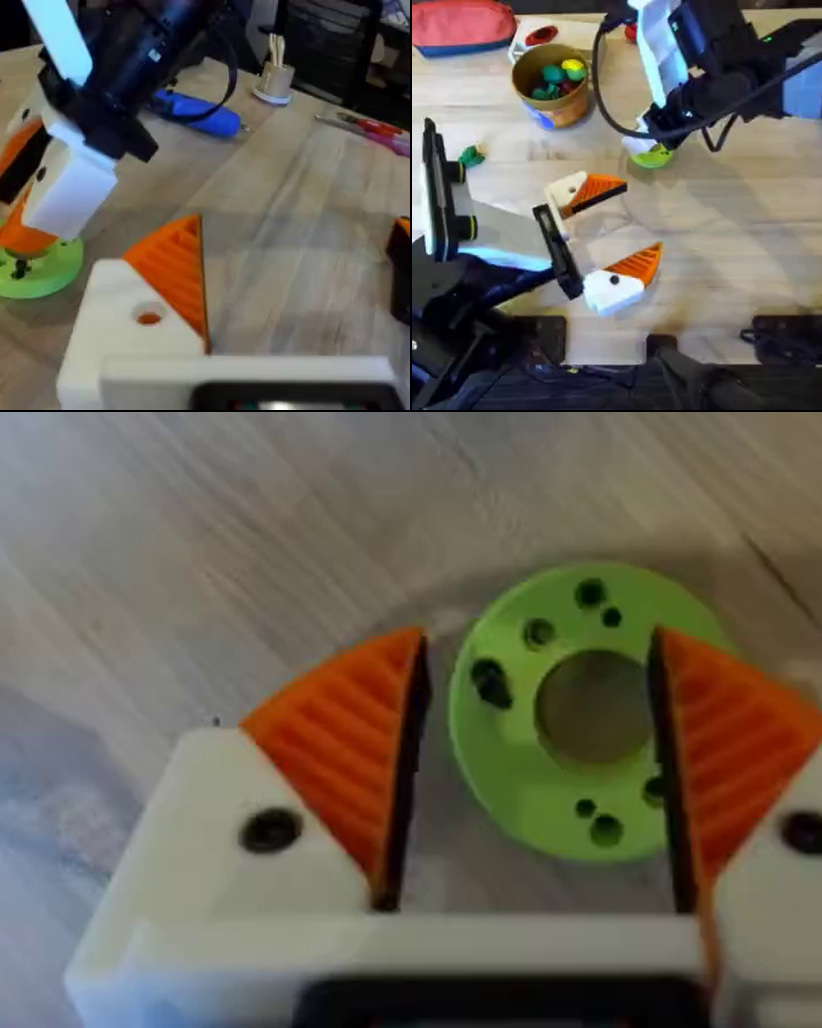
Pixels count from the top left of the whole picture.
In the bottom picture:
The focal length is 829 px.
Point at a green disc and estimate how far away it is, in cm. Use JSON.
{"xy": [574, 741], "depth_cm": 25.2}
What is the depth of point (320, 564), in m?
0.263
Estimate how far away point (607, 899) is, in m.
0.261
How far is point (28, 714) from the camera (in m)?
0.270
